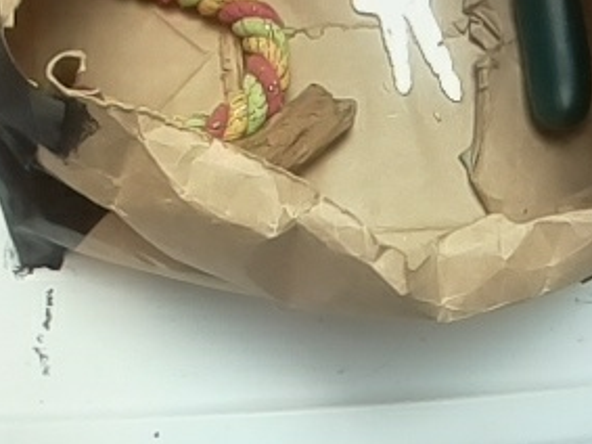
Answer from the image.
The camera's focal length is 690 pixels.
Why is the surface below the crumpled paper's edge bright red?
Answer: It isn't red; it's white.
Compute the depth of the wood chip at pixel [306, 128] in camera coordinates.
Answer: 29.0cm
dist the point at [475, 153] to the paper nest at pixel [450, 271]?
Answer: 12.9cm
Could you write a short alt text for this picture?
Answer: Colourful rope and wood on crumpled brown paper
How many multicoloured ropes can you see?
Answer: One
